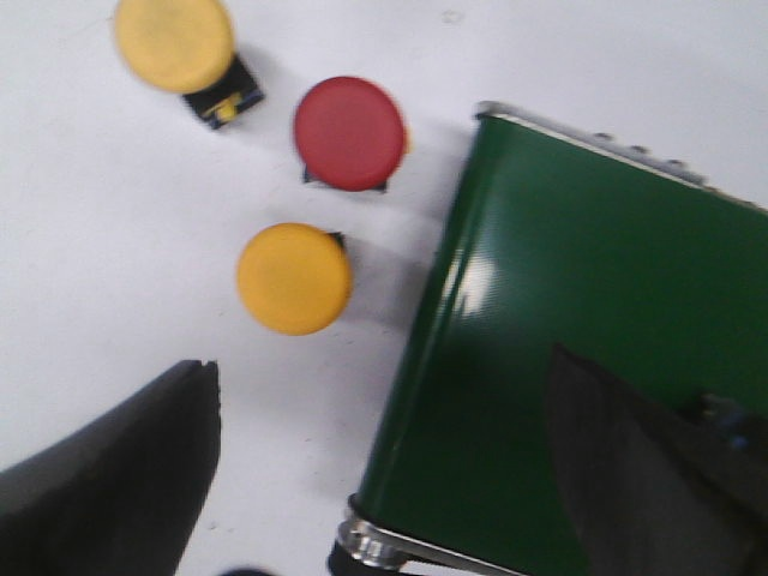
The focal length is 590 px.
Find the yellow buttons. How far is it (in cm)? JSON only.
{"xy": [294, 280], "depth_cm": 19.4}
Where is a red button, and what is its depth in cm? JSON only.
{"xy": [349, 133], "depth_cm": 19.4}
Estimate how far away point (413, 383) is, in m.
0.207
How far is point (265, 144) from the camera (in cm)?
26.5
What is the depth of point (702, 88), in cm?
27.8
